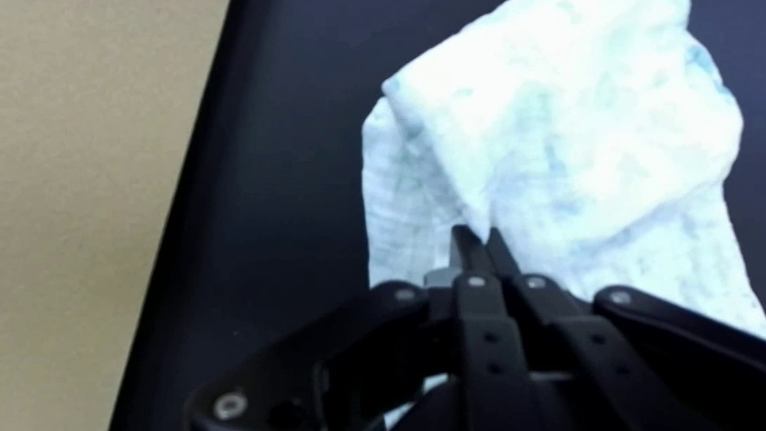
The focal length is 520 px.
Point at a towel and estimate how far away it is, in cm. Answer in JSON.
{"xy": [553, 131], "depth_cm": 16.3}
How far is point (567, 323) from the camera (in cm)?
10.3
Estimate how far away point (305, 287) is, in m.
0.209
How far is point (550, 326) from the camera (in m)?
0.106
